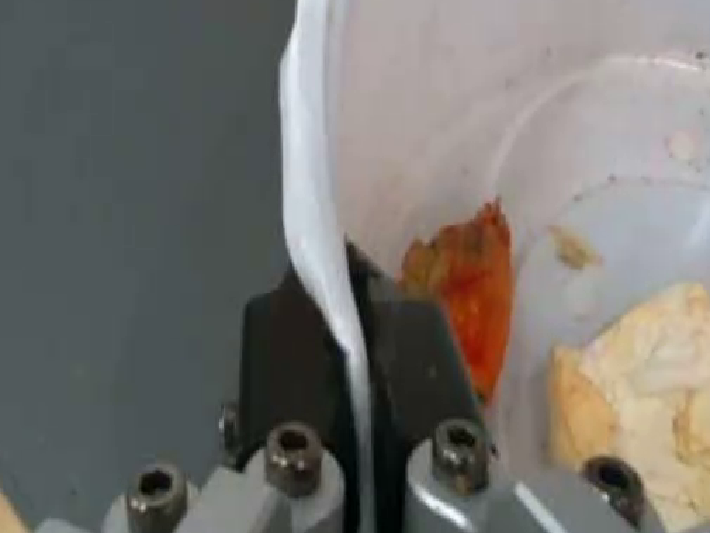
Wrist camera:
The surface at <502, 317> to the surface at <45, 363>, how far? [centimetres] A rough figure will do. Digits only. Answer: 13
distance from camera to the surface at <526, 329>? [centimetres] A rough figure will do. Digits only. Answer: 19
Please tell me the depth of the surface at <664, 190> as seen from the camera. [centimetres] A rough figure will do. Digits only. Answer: 21
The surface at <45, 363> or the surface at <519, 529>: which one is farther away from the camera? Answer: surface at <45, 363>
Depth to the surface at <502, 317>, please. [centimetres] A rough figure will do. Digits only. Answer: 19
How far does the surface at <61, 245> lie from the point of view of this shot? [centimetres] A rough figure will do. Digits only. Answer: 20
